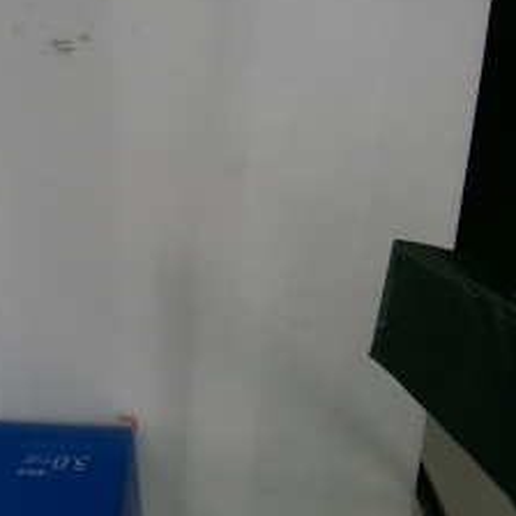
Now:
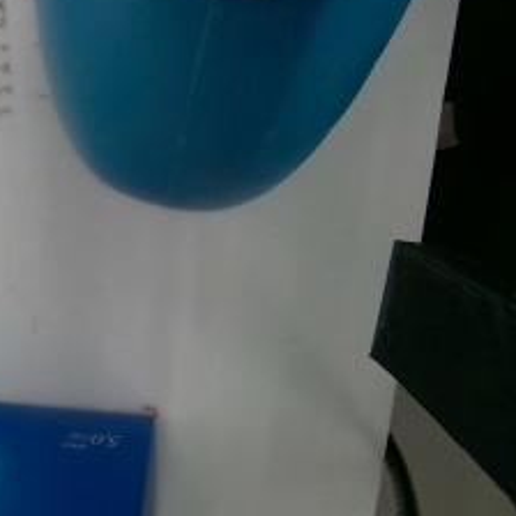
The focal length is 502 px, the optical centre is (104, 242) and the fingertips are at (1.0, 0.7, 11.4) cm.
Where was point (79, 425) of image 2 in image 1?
[38, 444]
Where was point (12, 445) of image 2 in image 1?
out of view
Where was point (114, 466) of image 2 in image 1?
[81, 493]
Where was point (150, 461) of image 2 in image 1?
[128, 483]
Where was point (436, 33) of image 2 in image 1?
out of view
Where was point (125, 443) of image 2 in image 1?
[95, 465]
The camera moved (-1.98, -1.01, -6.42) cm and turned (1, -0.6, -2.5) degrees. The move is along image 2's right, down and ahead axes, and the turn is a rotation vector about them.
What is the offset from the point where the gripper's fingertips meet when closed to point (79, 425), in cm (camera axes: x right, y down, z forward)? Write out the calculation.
Match in image 1: (38, 444)
Lens distortion: small
Without the rotation = (38, 444) rotated by (-1, 0.6, 2.5) degrees = (34, 451)
Parallax in x = 34 − 79 = -45 px
Pixels from centre = 34 − 104 = -70 px
Depth = (focal length × move right − pixels from centre × move ahead) / parallax = (502 × (-1.98) − (-70) × (-6.42)) / (-45) = (-993.96 − 449.4) / (-45) = -1443.36 / (-45) = 32.1 cm
Right of the camera = (x − centre x) × depth / focal length = (79 − 104) × 32.1 / 502 = -1.6 cm
Down from the camera = (y − centre y) × depth / focal length = (425 − 242) × 32.1 / 502 = 11.7 cm
From the fingertips = (right, down, depth) − fingertips = (-1.6, 11.7, 32.1) − (1.0, 0.7, 11.4) = (-2.6, 11.0, 20.7) cm
If I closed now, would that point be between the fingertips? no
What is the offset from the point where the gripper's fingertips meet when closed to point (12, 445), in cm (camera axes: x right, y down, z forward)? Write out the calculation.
Match in image 1: out of view, so can't triangulate
Depth ≈ 30.9 cm
Right of the camera = (x − centre x) × depth / focal length = (12 − 104) × 30.9 / 502 = -5.7 cm
Down from the camera = (y − centre y) × depth / focal length = (445 − 242) × 30.9 / 502 = 12.5 cm
From the fingertips = (right, down, depth) − fingertips = (-5.7, 12.5, 30.9) − (1.0, 0.7, 11.4) = (-6.7, 11.8, 19.5) cm
If I closed now, would that point be between the fingertips? no
